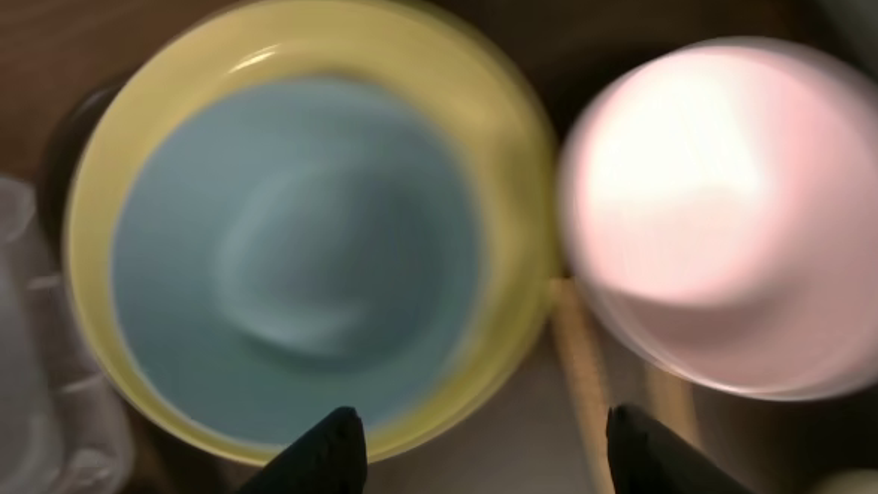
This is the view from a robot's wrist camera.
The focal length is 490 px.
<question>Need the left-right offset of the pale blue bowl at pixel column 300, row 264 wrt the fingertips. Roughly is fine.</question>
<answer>Looks like 7 centimeters to the left.</answer>
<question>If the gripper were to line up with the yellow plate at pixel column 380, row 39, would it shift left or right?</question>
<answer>Pretty sure it's left.</answer>
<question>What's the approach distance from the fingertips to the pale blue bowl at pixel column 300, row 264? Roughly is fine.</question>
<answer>11 centimeters more.</answer>
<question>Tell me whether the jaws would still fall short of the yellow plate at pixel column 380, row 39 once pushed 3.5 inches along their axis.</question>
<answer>Yes.</answer>
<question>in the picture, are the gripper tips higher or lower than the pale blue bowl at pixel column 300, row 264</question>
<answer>The gripper tips are lower in the picture.</answer>
